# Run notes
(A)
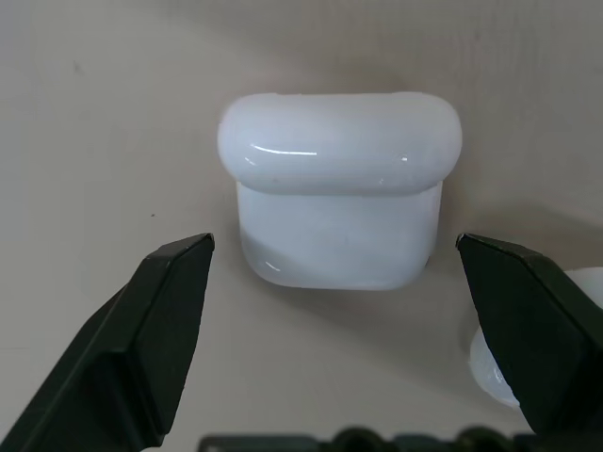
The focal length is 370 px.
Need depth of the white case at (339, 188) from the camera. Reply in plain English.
Roughly 0.074 m from the viewpoint.
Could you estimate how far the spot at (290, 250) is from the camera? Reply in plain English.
Depth: 0.092 m.
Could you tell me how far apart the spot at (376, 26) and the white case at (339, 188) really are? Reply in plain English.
Somewhere around 0.042 m.
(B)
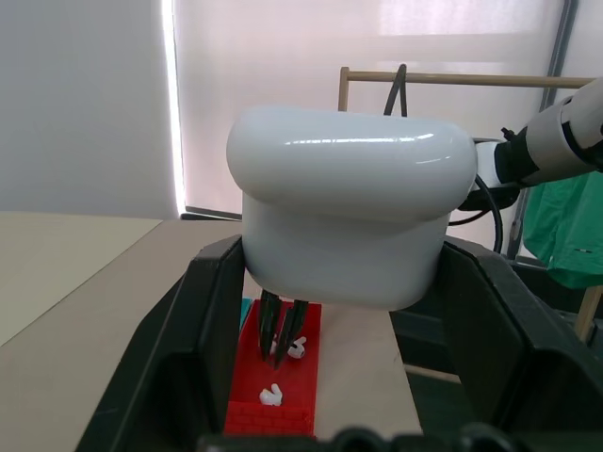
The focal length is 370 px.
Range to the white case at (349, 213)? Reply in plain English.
0.079 m, roughly.
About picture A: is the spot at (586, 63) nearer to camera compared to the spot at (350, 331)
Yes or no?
Yes
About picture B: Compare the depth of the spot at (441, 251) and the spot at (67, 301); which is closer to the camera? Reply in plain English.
Closer: the spot at (441, 251)
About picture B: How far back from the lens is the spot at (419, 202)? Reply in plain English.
Close to 0.075 m.
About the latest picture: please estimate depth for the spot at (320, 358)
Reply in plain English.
Around 0.336 m.
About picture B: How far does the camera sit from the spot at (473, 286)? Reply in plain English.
The camera is 0.076 m from the spot at (473, 286).
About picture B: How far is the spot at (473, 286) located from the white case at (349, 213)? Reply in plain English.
I'd say 0.030 m.
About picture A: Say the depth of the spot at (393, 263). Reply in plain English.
Roughly 0.089 m.
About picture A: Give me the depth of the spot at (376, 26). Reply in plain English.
Roughly 0.085 m from the viewpoint.
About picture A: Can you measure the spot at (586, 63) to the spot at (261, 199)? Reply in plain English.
Roughly 0.080 m.
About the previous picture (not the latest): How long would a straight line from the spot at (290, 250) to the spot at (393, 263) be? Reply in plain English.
Estimated: 0.025 m.
